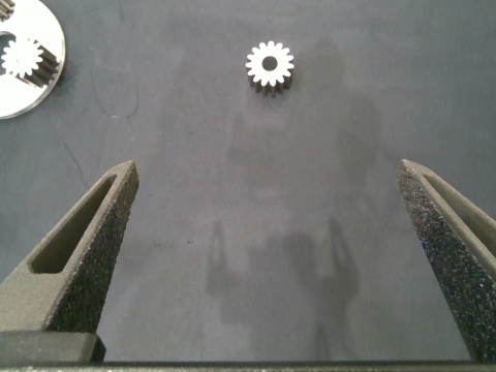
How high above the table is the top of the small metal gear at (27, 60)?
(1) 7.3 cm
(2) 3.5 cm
2
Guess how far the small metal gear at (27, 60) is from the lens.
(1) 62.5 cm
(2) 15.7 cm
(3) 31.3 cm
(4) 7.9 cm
3
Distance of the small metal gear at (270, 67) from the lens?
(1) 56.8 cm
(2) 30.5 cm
2
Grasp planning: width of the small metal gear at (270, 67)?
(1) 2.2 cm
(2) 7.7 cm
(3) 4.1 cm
3
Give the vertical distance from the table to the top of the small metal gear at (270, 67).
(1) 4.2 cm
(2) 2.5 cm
2
